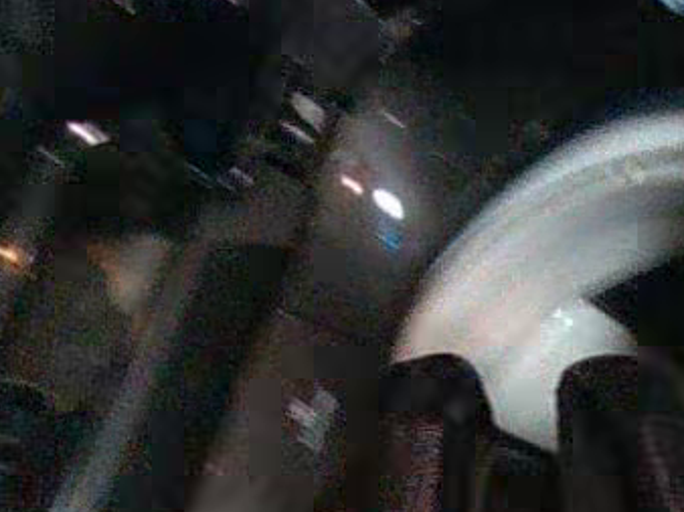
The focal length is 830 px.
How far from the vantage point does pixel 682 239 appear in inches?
18.59

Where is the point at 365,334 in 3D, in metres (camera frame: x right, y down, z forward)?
(0.012, 0.043, 0.436)

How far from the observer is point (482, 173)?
437 mm

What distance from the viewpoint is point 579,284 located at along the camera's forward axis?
490mm

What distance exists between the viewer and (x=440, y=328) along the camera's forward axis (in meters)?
0.450

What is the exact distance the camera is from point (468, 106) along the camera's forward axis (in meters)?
0.431

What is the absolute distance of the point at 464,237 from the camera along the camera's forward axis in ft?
1.459

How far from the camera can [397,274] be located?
0.442 metres

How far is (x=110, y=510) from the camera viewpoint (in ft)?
1.148

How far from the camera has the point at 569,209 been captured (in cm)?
43.4
